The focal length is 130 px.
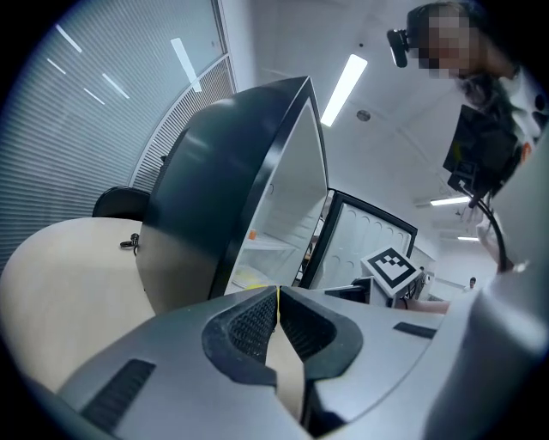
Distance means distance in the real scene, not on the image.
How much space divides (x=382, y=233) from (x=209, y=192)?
1.793 feet

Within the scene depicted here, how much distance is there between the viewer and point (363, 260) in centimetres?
15.4

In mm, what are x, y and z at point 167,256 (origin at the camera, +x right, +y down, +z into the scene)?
(-157, 52, 154)

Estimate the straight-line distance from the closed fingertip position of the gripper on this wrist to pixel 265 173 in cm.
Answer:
10.1

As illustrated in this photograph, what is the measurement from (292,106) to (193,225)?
17.8 cm

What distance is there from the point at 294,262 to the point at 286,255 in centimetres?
3.8

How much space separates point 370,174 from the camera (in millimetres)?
2587

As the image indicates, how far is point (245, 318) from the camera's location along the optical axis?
0.217ft

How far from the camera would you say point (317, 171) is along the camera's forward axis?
1.058 feet

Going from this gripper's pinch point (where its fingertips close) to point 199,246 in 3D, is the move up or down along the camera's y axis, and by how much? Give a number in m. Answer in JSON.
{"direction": "up", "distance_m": 0.026}

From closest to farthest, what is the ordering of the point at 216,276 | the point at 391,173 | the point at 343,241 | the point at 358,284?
the point at 216,276
the point at 358,284
the point at 343,241
the point at 391,173

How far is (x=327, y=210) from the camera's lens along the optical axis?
17.85 inches

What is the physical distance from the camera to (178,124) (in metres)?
0.707

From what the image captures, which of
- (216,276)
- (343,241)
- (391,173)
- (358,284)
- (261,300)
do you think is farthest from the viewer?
(391,173)

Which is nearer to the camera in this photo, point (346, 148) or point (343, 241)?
point (343, 241)

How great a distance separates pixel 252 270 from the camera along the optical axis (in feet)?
1.520

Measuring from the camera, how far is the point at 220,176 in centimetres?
13.3

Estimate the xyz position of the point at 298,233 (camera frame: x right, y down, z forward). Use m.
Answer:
(0.086, 0.046, 0.464)

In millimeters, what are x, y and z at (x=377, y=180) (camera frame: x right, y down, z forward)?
(2487, -965, 2591)

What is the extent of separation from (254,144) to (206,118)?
19.2 centimetres

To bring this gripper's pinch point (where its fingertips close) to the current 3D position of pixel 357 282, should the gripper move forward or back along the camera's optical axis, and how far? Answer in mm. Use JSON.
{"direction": "forward", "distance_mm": 28}

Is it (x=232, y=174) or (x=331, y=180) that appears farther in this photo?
(x=331, y=180)

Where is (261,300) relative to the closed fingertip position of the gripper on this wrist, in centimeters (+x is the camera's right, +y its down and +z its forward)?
(-1.8, 0.2, -2.8)

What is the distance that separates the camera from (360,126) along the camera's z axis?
6.818 ft

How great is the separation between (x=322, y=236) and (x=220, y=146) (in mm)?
394

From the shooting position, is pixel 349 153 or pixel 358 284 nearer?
pixel 358 284

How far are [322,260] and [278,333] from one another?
0.861ft
